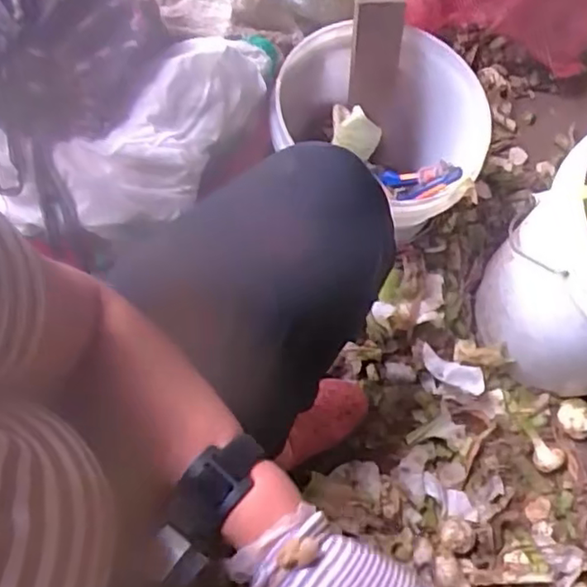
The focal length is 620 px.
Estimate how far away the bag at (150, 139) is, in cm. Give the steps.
Edge pixels: (77, 218), (268, 56)
Actual size ≈ 24.4 cm
Size in the image = √((268 - 77)² + (218 - 56)²) = 250 px
Depth = focal length · actual size / size in the image = 620 · 24.4 / 250 = 60.5 cm
